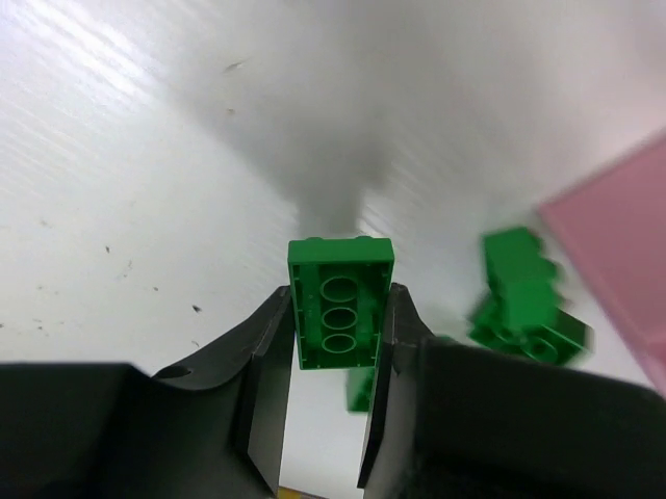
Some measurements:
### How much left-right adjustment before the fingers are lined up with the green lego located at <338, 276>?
Right 8 mm

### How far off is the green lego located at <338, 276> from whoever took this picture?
129 mm

